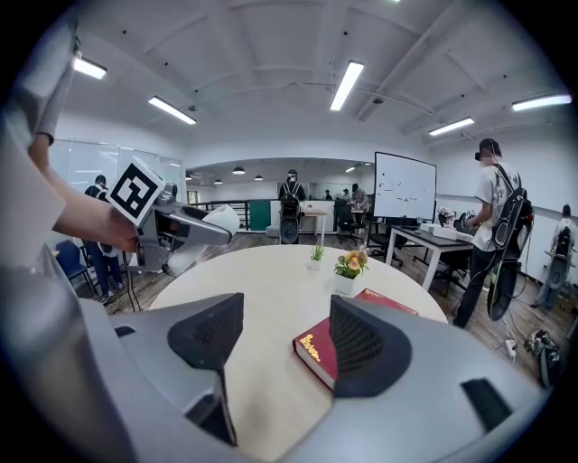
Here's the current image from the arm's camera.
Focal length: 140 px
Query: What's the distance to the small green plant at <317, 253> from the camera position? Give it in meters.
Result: 0.596
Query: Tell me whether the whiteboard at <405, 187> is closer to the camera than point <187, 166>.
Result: yes
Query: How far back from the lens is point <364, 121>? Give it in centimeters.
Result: 307.1
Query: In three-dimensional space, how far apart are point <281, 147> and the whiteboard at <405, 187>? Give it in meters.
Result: 2.989
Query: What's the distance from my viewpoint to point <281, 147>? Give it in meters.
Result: 3.305
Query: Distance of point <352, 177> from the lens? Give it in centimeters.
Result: 517.5
